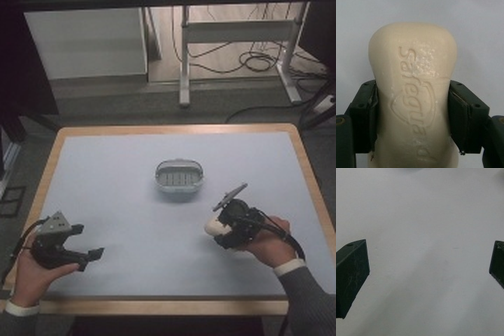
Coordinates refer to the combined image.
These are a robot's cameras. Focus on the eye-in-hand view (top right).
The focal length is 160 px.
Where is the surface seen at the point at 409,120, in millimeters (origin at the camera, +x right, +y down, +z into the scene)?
(-5, 16, 73)

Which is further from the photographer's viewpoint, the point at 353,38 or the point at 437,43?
the point at 353,38

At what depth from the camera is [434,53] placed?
0.245 feet

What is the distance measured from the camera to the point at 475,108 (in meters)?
0.071

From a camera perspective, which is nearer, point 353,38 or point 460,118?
point 460,118

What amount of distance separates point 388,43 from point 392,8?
112 millimetres

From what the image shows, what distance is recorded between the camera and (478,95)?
6.61 inches

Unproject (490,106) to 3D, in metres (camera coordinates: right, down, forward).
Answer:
(0.067, 0.022, 0.168)

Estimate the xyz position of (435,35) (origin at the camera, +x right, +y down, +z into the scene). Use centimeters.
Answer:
(0.7, -2.2, 7.6)

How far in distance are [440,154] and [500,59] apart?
0.135m

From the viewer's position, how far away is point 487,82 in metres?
0.171

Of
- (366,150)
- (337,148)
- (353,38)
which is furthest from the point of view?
(353,38)

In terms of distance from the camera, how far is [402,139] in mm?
73

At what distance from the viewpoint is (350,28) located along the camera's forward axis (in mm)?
154

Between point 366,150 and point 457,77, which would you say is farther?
point 457,77

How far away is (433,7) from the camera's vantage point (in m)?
0.171

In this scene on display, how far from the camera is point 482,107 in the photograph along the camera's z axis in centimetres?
7.3

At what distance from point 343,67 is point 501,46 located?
0.523ft

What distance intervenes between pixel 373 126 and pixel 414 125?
0.74 inches

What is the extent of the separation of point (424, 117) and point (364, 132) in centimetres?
2.7

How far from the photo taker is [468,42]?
0.173 meters

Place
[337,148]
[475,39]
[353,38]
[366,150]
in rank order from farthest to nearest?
[475,39] > [353,38] > [366,150] > [337,148]

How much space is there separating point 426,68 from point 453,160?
1.88 inches
